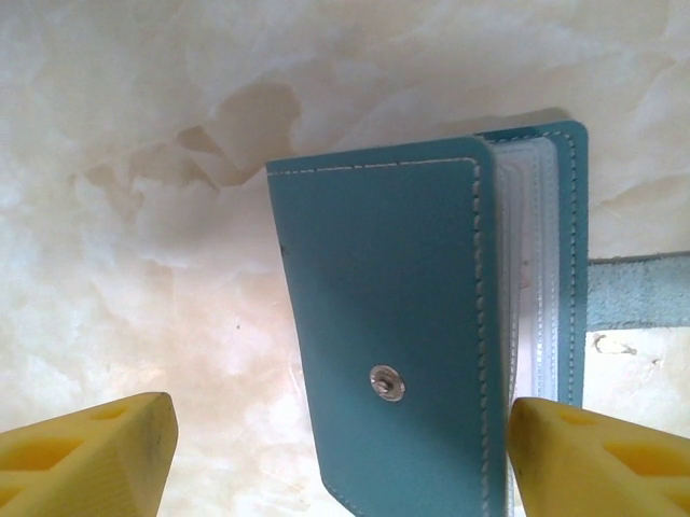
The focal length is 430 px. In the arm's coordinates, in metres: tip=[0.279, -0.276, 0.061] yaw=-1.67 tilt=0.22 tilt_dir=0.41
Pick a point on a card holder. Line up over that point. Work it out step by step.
Card holder: pixel (378, 323)
Going straight down, the gripper lands at: (348, 379)
Offset right in the picture ≈ 0.007 m
Offset up in the picture ≈ 0.019 m
Picture right, in the arm's axes = (cos(yaw), sin(yaw)) = (cos(-1.67), sin(-1.67)) = (-0.099, -0.995)
Picture up, in the arm's axes = (-sin(yaw), cos(yaw)) = (0.995, -0.099)
Move = offset right × picture right + offset up × picture up = 0.007 × (-0.099, -0.995) + 0.019 × (0.995, -0.099) = (0.018, -0.009) m
New position = tip + move = (0.279, -0.276) + (0.018, -0.009) = (0.297, -0.285) m
Length of the move = √(0.018² + (-0.009)²) = 0.02012 m
Lined up before the move (within 0.02 m)? 0.02012 ≥ 0.02, so no
